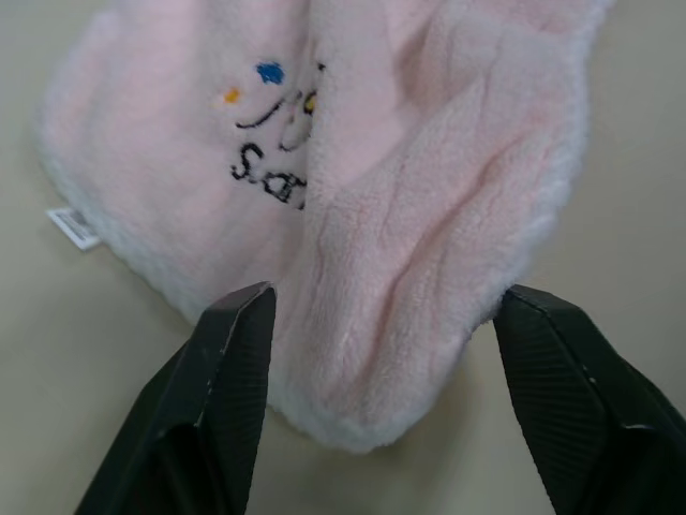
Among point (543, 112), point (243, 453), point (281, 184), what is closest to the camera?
point (243, 453)

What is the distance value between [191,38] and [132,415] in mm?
165

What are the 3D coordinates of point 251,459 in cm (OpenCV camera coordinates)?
(-1.7, 3.7, 7.7)

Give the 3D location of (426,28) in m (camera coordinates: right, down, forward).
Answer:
(0.026, -0.074, 0.133)

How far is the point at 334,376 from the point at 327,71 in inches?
3.78

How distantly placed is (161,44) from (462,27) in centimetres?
12.7

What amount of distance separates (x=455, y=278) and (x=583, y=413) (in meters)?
0.033

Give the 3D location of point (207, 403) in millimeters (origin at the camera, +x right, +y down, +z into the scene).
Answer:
(-20, 21, 60)

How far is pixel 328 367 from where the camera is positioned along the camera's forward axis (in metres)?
0.092

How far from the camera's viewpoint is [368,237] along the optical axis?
3.81 inches

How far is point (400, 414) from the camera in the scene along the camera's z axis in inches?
3.35

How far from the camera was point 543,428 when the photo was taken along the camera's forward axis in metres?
0.075

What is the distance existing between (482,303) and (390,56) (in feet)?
0.299

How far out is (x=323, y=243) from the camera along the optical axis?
0.107 metres

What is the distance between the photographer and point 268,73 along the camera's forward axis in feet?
0.513

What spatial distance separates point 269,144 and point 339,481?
0.108 m

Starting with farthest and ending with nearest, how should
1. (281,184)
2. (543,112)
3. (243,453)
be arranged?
(281,184) > (543,112) > (243,453)

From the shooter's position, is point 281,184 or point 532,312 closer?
point 532,312

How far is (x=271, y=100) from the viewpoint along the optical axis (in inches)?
6.02

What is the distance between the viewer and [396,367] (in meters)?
0.085

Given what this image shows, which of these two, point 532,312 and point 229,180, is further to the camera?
point 229,180

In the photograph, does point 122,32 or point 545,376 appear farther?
point 122,32

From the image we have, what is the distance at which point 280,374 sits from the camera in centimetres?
10.9
